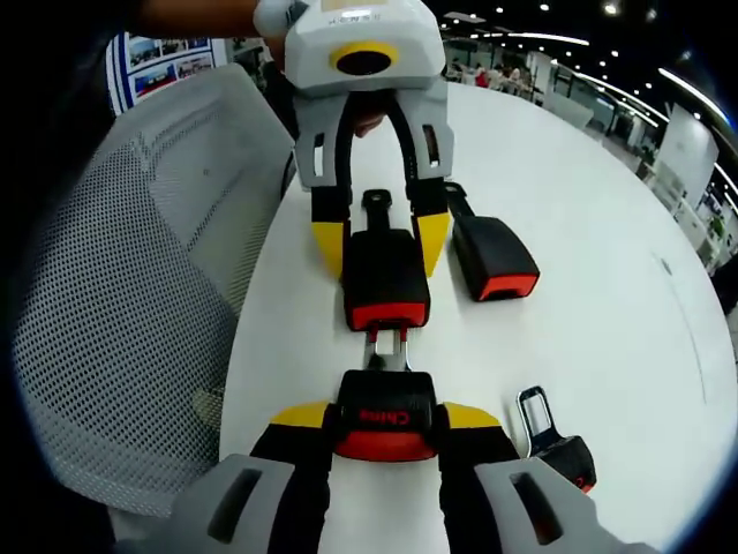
Of pixel column 507, row 469 and pixel column 279, row 354, the lower depth value goes to pixel column 507, row 469.
The estimated depth of pixel column 557, row 435 from the camera is 95 mm.
The nearer to the camera, of pixel column 562, row 388 and pixel column 285, row 215, is pixel column 562, row 388.
In the real scene, pixel column 562, row 388 and pixel column 228, row 446 are separated by 231 mm, point to point.
Straight-line distance, pixel column 557, row 435 to pixel column 507, row 469: 90 mm.
The segment joining pixel column 458, row 182 and pixel column 285, row 215 has a length of 206 mm.
The camera is separated from pixel column 458, row 182 by 270 mm.
From the lens, pixel column 228, row 446 is about 111 mm away.
